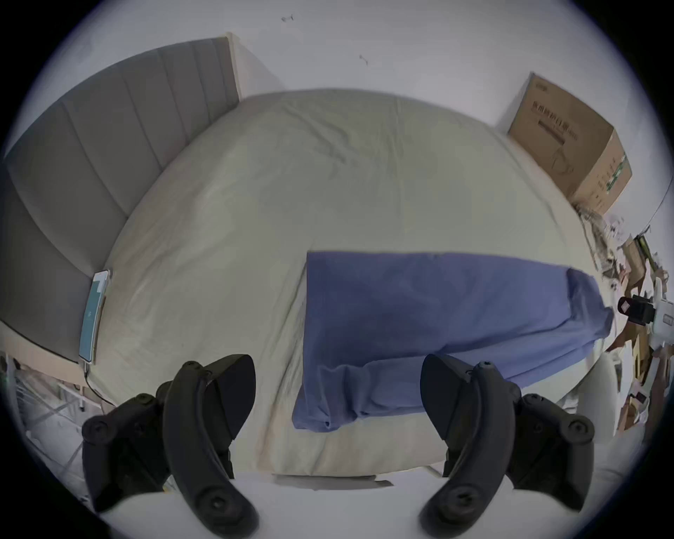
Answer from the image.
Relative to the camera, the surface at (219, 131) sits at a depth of 427 millimeters.
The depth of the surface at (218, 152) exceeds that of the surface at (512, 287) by 144 millimeters.
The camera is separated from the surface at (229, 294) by 196 millimeters.
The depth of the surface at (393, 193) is 284 millimeters.
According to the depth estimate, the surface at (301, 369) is 166 millimeters from the camera.
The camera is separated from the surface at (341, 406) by 144 millimeters.
